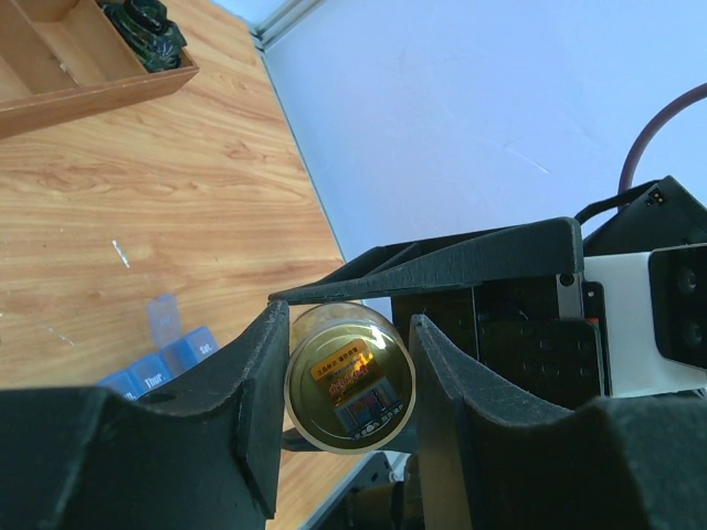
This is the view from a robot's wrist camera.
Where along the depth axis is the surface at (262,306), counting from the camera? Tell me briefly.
The camera is 19.4 in from the surface at (262,306).
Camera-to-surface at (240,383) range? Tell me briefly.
Close to 3.2 in.
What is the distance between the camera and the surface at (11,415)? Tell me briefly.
Roughly 1.3 in.
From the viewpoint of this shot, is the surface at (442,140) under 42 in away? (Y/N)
Y
